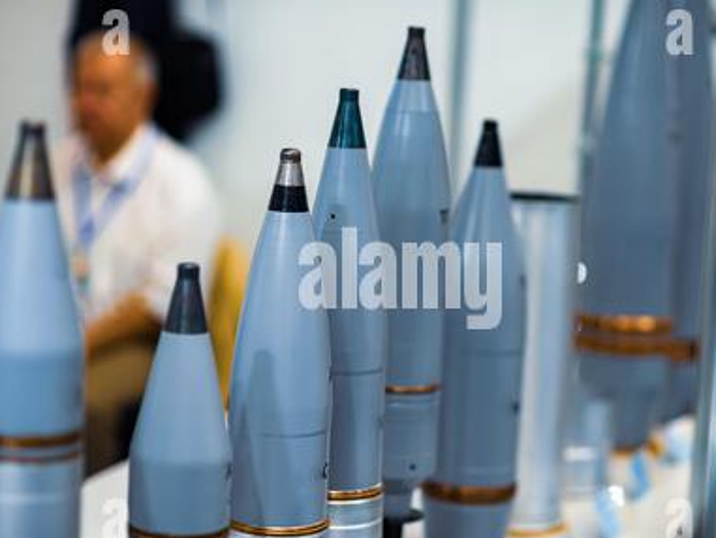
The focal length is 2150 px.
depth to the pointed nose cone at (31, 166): 2.7 m
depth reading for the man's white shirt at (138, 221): 4.3 m
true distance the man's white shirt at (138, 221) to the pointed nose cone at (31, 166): 1.6 m
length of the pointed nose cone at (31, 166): 0.1 m
